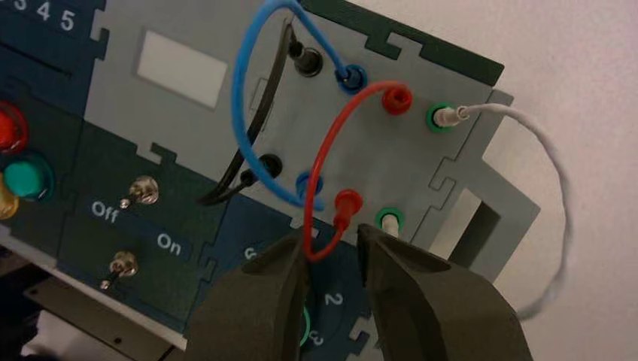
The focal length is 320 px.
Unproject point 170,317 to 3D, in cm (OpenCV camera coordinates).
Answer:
(-9.3, 8.7, 20.3)

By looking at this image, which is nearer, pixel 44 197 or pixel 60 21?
pixel 60 21

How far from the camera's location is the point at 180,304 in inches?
7.83

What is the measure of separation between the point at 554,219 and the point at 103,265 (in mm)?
310

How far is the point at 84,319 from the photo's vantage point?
0.451 m

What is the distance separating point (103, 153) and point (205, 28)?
95 millimetres

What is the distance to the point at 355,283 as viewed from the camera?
17.4 cm

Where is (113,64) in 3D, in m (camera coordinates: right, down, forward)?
(-0.110, -0.064, 0.173)

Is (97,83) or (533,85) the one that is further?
(533,85)

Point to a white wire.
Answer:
(560,174)

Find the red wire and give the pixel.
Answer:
[332,133]

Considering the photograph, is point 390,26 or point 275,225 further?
point 275,225

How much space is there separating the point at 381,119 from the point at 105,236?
0.180 meters

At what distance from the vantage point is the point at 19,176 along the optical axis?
0.622ft

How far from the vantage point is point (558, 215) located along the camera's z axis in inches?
8.96

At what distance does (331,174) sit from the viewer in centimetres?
16.4

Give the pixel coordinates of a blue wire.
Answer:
[238,89]

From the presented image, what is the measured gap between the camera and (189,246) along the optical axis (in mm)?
188

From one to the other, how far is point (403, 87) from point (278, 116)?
0.207 ft

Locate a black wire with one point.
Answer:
(266,101)

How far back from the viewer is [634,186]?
0.705ft
